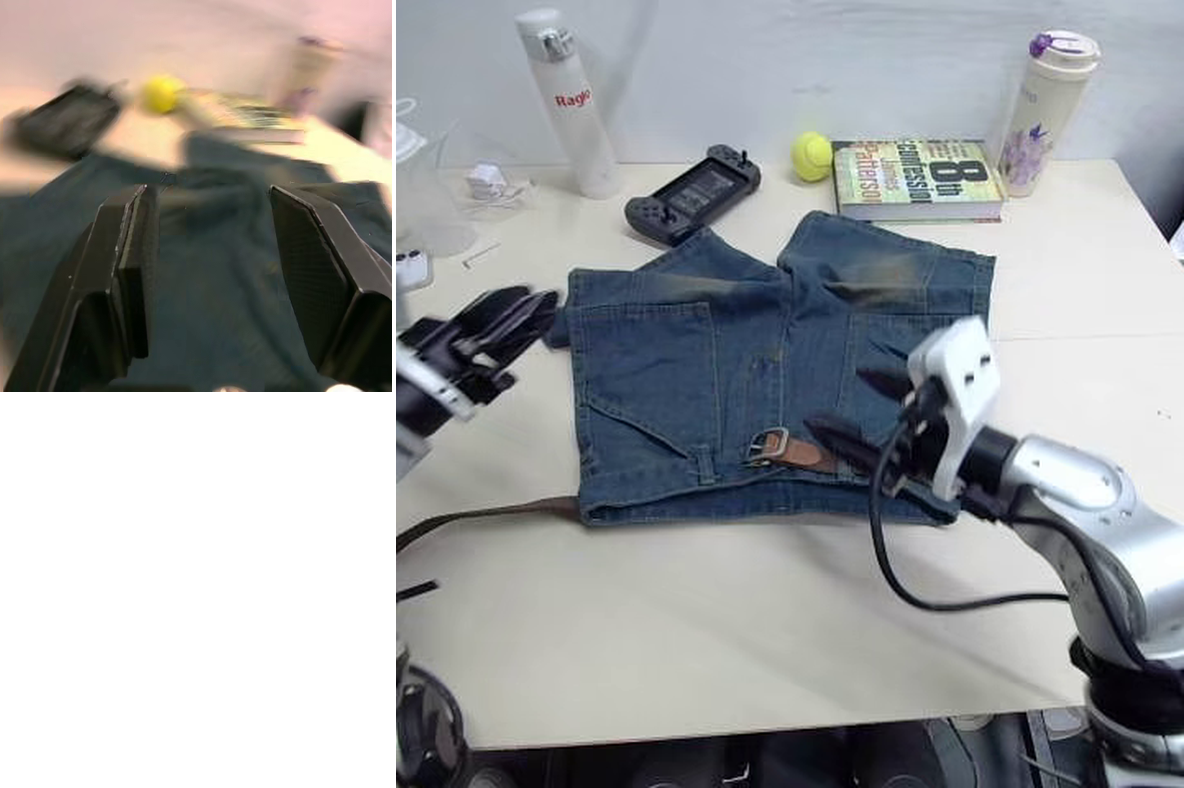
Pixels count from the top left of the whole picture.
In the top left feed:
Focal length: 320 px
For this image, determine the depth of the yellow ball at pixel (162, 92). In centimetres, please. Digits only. 56.4
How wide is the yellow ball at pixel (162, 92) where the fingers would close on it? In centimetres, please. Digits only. 6.8
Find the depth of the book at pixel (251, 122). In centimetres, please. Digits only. 58.5
